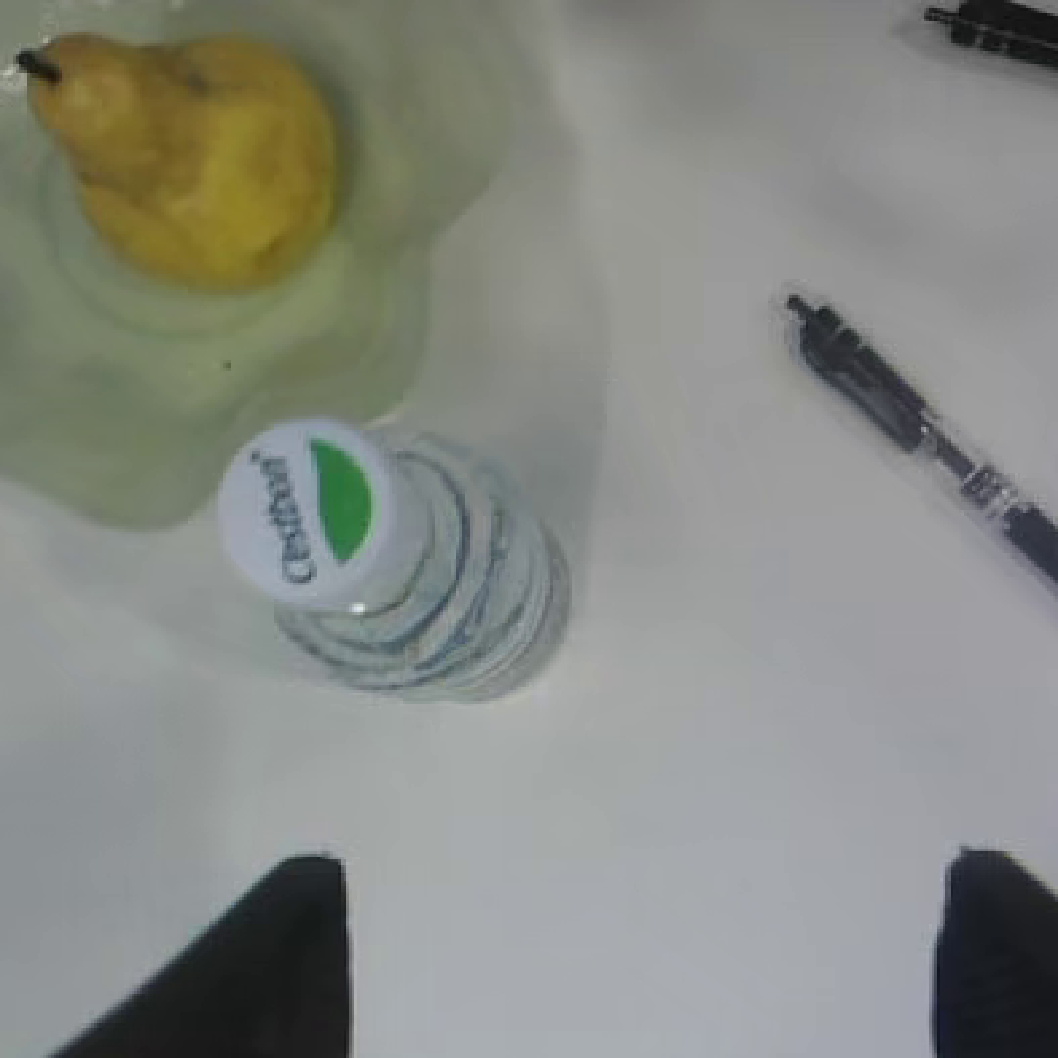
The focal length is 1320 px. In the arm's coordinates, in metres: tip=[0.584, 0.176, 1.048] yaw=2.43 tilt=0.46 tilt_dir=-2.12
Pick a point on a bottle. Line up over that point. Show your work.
Bottle: pixel (398, 562)
Going straight down, the gripper lands at: (706, 788)
Error right in the image ~ -0.052 m
Error up in the image ~ 0.048 m
Image right, in the arm's axes = (cos(yaw), sin(yaw)) = (cos(2.43), sin(2.43)) = (-0.757, 0.653)
Image up, in the arm's axes = (-sin(yaw), cos(yaw)) = (-0.653, -0.757)
Move = error right * image right + error up * image up = -0.052 * (-0.757, 0.653) + 0.048 * (-0.653, -0.757) = (0.008, -0.070) m
New position = tip + move = (0.584, 0.176) + (0.008, -0.070) = (0.592, 0.106) m
Distance to move = sqrt(0.008**2 + (-0.070)**2) = 0.070 m
Lined up to begin with (within 0.02 m)? 0.070 >= 0.02, so no
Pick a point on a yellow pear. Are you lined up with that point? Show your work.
Yellow pear: pixel (197, 140)
Going straight down, the gripper lands at: (706, 788)
Error right in the image ~ -0.133 m
Error up in the image ~ 0.171 m
Image right, in the arm's axes = (cos(yaw), sin(yaw)) = (cos(2.43), sin(2.43)) = (-0.757, 0.653)
Image up, in the arm's axes = (-sin(yaw), cos(yaw)) = (-0.653, -0.757)
Move = error right * image right + error up * image up = -0.133 * (-0.757, 0.653) + 0.171 * (-0.653, -0.757) = (-0.011, -0.216) m
New position = tip + move = (0.584, 0.176) + (-0.011, -0.216) = (0.573, -0.040) m
Distance to move = sqrt((-0.011)**2 + (-0.216)**2) = 0.216 m
Lined up (within 0.02 m)? 0.216 >= 0.02, so no
